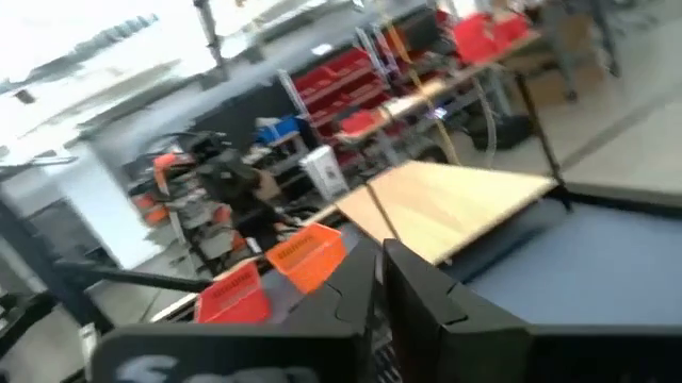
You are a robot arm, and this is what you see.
Q1. I want to know how far the point at (160, 19) is from the camera. Roughly is fine.
A1. roughly 312 cm

Q2. depth from camera for the point at (185, 263)
Roughly is fine.
A2. roughly 238 cm

Q3. How far off is the point at (175, 336) from whoever took this picture? Roughly is fine.
A3. roughly 3 cm

Q4. Camera-to-point at (615, 157) range? Roughly is fine.
A4. roughly 189 cm

